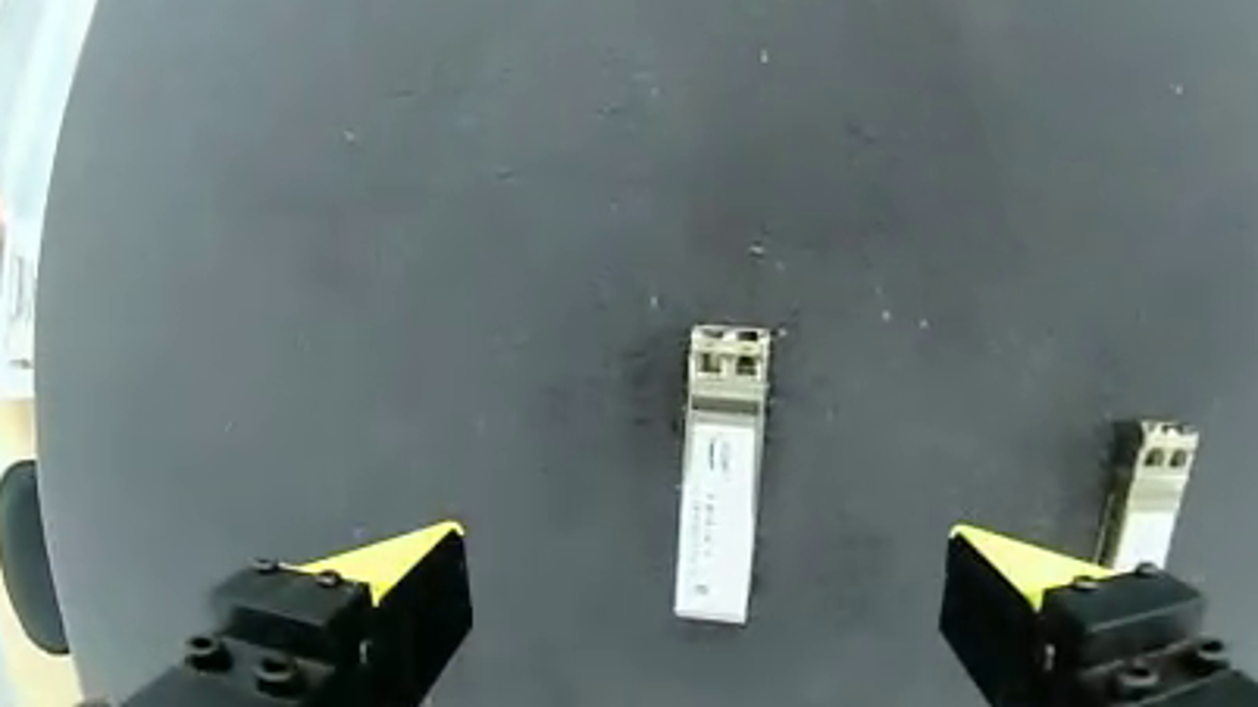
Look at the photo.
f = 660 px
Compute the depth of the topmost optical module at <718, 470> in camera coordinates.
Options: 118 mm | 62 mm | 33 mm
118 mm
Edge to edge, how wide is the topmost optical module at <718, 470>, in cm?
1.4 cm
